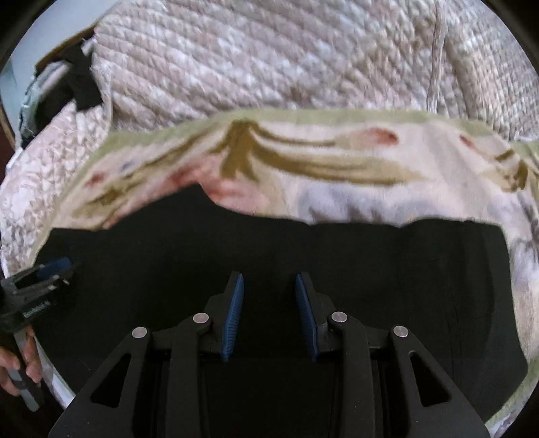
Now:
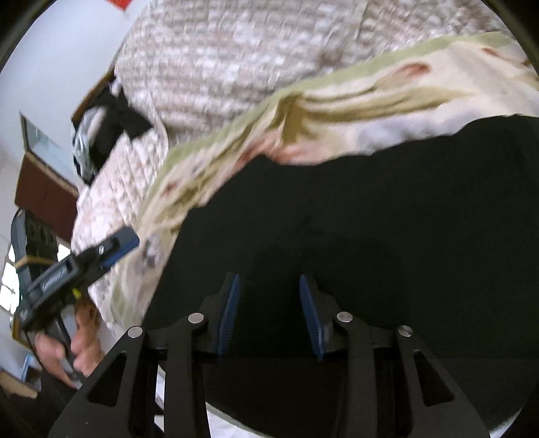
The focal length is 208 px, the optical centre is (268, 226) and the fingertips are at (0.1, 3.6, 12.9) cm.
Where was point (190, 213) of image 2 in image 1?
[110, 220]
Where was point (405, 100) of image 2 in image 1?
[361, 168]
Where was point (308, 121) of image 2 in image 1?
[252, 157]
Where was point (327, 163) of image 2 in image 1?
[262, 218]
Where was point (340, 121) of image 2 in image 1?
[287, 169]
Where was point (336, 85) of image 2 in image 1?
[295, 125]
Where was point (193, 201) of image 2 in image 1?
[113, 206]
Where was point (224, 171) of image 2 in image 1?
[152, 184]
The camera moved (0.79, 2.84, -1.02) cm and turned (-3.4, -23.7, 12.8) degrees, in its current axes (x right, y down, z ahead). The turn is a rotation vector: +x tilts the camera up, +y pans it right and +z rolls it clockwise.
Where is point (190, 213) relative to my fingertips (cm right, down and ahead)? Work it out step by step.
In image 1: (110, 220)
Lens distortion: too large to triangulate
Depth ≈ 20.5 cm
Right of the camera ≈ -8.1 cm
Down from the camera ≈ -1.3 cm
Offset = (right, down, depth) − fingertips = (-8.1, -1.3, 20.5) − (0.1, 3.6, 12.9) = (-8.2, -4.9, 7.6) cm
Would closing now pinch that exact spot? no
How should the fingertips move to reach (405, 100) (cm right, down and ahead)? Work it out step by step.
In image 1: (361, 168)
Lens distortion: too large to triangulate
Depth ≈ 13.7 cm
Right of the camera ≈ 13.0 cm
Down from the camera ≈ -11.9 cm
Offset = (right, down, depth) − fingertips = (13.0, -11.9, 13.7) − (0.1, 3.6, 12.9) = (12.9, -15.5, 0.8) cm
Would closing now pinch that exact spot? no
